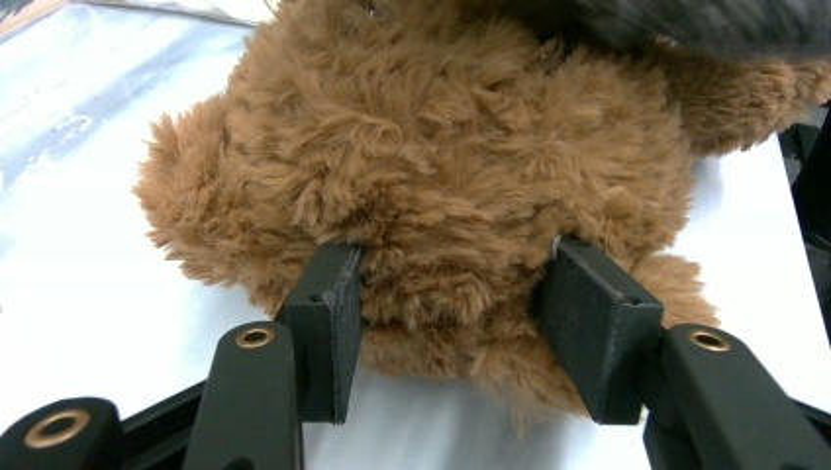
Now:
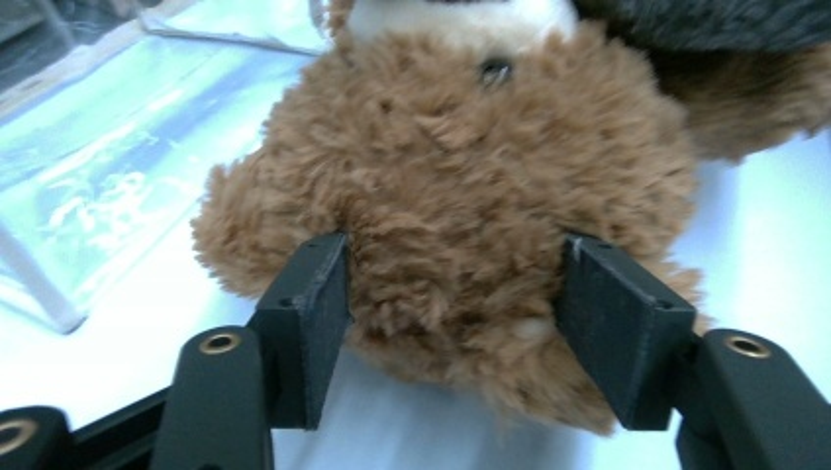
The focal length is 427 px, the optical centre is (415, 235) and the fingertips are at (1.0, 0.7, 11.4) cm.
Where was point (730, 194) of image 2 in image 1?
[718, 183]
